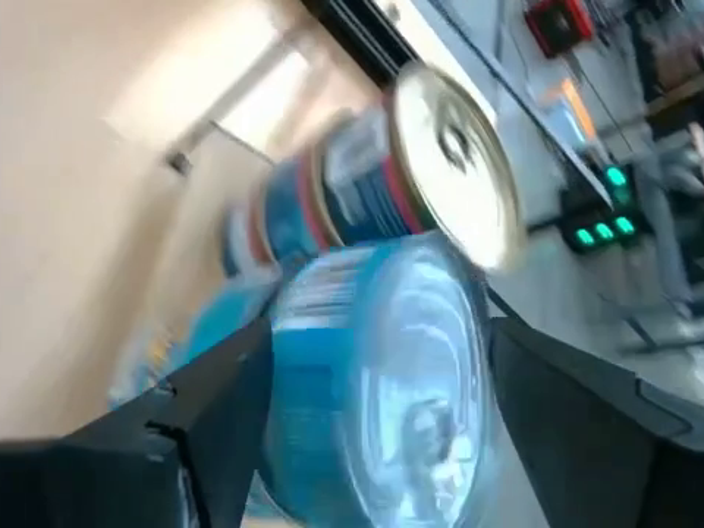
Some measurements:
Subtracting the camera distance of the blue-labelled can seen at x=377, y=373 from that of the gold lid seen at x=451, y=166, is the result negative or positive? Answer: Positive
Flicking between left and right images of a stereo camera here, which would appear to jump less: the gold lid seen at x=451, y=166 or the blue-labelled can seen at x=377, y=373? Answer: The gold lid
